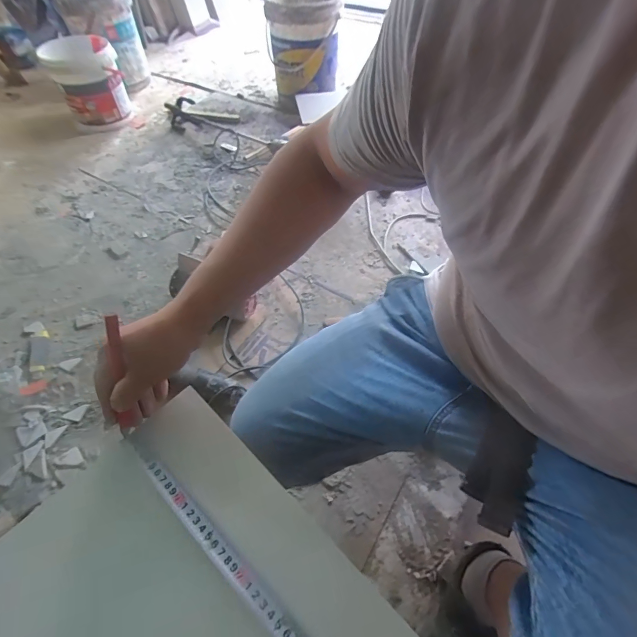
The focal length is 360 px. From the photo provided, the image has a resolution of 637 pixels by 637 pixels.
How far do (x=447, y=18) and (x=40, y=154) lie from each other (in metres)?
1.637

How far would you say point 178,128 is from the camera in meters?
1.489

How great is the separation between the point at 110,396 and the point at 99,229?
0.946 meters

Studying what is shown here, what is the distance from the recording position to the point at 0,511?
673 millimetres

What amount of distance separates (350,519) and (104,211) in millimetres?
1141

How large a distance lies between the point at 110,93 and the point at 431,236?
138.2 centimetres

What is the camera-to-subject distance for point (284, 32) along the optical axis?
1.320 meters

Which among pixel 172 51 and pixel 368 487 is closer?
pixel 368 487

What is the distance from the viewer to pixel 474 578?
535 mm

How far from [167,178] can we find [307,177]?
1084 mm

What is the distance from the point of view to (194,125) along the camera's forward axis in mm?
1492

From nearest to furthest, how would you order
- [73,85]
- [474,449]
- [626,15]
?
1. [626,15]
2. [474,449]
3. [73,85]

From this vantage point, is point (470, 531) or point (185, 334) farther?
point (470, 531)

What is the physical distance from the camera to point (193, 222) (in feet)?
3.775

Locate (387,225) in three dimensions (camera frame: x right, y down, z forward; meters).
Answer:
(0.215, -0.289, 1.122)

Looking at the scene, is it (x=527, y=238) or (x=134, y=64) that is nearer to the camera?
(x=527, y=238)

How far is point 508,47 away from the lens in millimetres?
176

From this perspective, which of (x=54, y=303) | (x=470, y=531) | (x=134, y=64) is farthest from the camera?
(x=134, y=64)

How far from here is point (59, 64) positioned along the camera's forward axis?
1.282m

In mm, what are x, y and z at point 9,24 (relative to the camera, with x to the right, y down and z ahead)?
(-1392, -1324, 1628)

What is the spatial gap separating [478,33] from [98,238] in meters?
1.184

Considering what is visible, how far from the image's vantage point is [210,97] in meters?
1.638

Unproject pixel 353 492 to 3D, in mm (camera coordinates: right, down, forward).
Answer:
(67, 336, 699)
